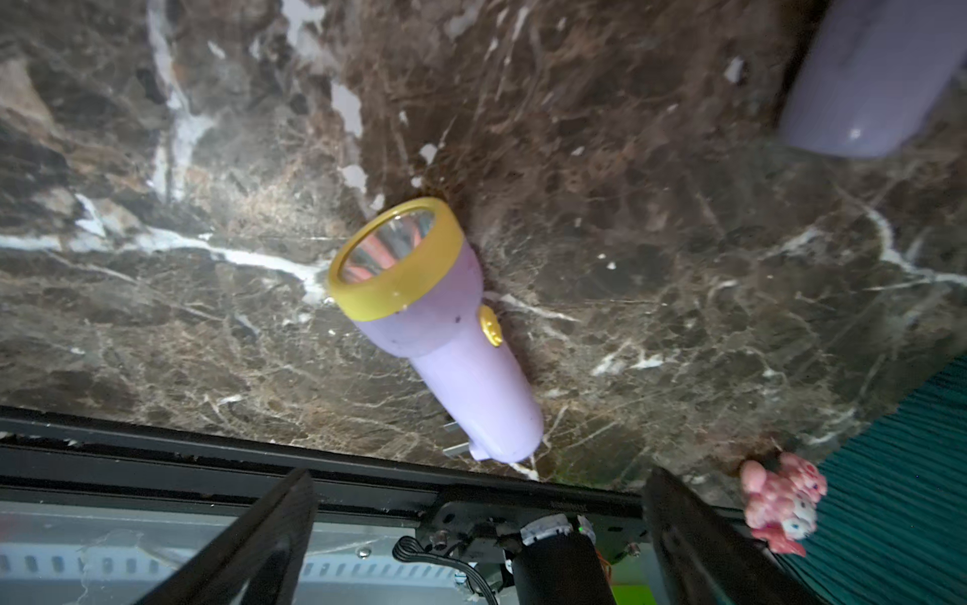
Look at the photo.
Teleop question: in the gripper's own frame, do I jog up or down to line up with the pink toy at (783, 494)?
Go down.
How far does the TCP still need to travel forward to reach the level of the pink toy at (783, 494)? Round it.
Estimated 10 centimeters.
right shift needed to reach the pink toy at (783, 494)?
Yes.
